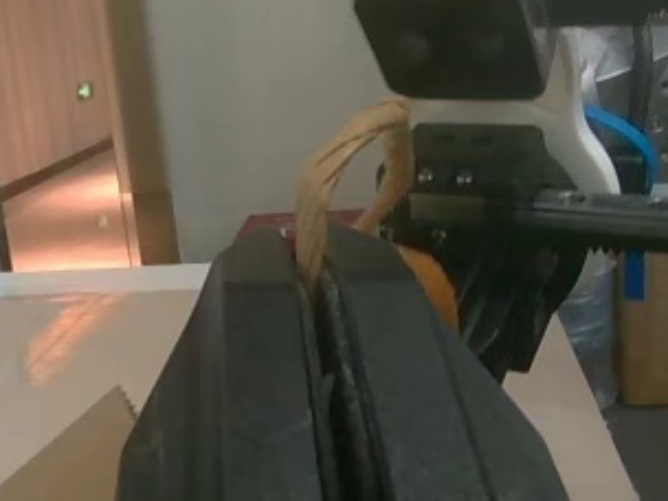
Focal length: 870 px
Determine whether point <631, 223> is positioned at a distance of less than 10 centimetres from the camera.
no

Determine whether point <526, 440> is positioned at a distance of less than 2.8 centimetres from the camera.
no

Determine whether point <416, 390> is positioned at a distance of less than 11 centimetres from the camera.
yes

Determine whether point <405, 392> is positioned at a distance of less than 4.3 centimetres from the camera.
no

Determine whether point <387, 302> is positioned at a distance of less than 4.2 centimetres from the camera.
no

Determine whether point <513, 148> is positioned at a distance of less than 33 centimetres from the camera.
yes

